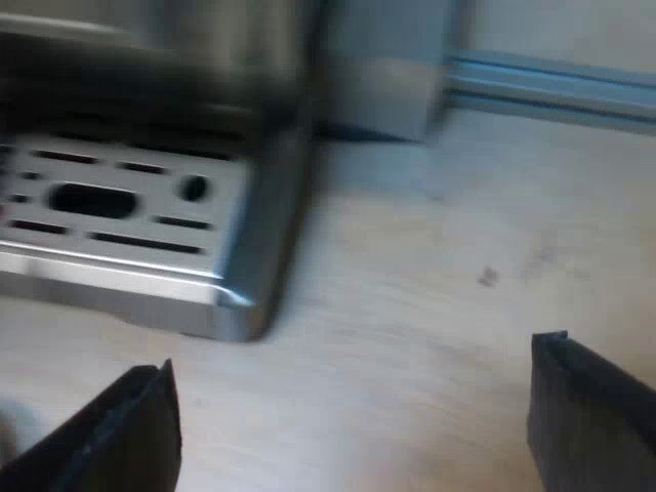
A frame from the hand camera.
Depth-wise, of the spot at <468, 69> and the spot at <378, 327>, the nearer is the spot at <378, 327>.
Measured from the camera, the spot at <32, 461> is 7 centimeters away.
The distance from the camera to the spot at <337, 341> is 39 centimeters.
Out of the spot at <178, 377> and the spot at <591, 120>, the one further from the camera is the spot at <591, 120>.
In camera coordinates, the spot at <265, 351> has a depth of 39 centimeters.
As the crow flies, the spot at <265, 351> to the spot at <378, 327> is 7 centimeters.
